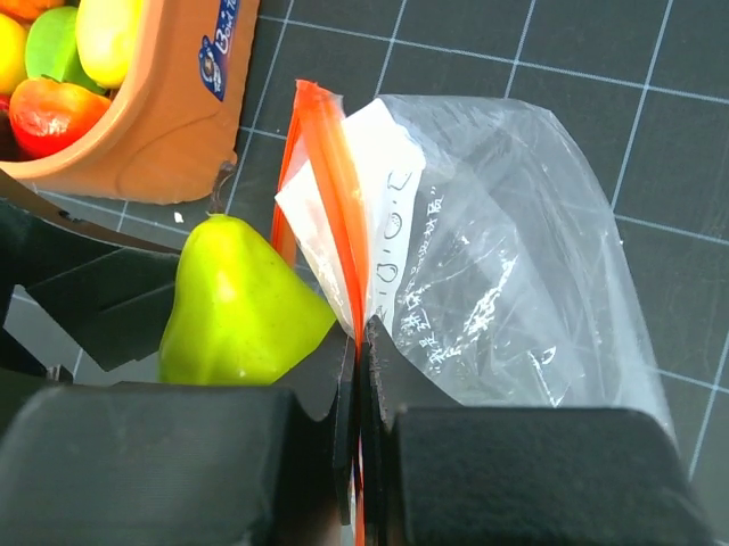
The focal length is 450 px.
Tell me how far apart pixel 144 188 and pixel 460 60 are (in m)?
0.28

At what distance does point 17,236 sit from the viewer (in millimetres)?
146

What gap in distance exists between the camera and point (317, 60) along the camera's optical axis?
40.5cm

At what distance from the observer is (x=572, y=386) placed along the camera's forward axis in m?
0.32

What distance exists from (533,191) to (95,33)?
37.5 centimetres

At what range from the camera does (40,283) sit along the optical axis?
157 millimetres

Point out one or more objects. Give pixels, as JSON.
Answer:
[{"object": "clear bag", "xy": [524, 284]}]

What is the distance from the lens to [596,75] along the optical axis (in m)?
0.36

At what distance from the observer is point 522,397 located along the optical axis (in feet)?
1.02

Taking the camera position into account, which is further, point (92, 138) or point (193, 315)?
point (92, 138)

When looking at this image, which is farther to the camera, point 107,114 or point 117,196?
point 117,196

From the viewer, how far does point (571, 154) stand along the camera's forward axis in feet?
1.18

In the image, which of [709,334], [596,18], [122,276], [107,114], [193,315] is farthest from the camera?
[596,18]

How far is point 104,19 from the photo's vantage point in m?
0.36

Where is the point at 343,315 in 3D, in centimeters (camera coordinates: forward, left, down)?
(11.9, 0.6, 1.2)

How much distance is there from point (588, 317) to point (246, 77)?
0.36 m

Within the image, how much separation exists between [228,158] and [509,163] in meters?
0.24

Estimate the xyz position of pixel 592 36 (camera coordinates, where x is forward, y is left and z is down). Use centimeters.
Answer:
(36.6, -18.8, -19.6)
